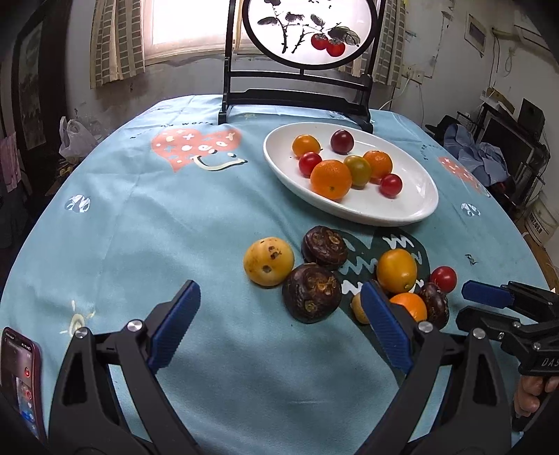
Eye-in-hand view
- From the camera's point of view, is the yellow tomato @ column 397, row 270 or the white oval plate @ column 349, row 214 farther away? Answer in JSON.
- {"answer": "white oval plate"}
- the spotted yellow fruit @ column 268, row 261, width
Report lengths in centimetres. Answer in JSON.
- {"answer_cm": 3.5}
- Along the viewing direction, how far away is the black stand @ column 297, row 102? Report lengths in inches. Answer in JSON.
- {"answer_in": 18.0}
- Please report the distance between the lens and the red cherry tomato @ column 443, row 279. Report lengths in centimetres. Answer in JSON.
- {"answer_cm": 15.8}
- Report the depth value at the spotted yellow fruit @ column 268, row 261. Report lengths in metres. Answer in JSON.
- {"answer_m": 0.150}
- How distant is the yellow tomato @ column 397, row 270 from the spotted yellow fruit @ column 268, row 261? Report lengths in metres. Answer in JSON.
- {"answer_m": 0.103}
